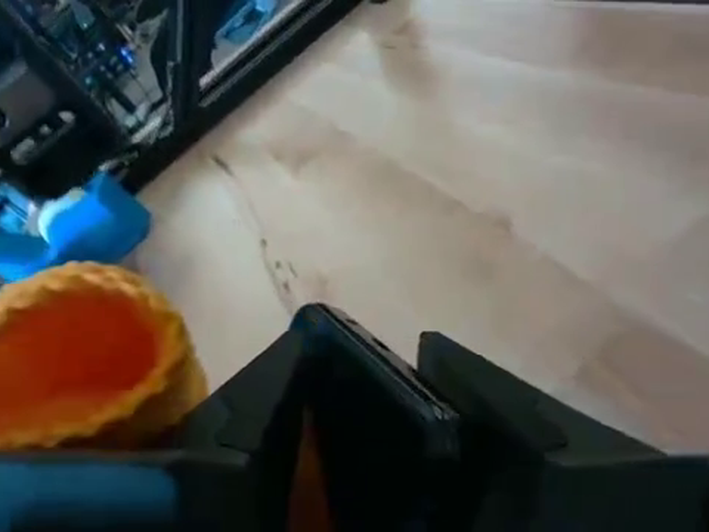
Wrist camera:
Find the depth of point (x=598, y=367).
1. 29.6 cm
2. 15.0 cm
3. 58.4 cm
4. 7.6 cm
2
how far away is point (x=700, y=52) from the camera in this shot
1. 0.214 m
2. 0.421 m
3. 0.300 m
1
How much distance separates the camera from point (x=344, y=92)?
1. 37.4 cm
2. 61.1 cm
1
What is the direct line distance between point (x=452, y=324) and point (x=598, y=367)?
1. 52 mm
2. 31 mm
1
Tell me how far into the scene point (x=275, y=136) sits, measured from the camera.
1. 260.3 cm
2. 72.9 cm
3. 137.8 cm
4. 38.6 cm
4
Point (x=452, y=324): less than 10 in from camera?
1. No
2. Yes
2
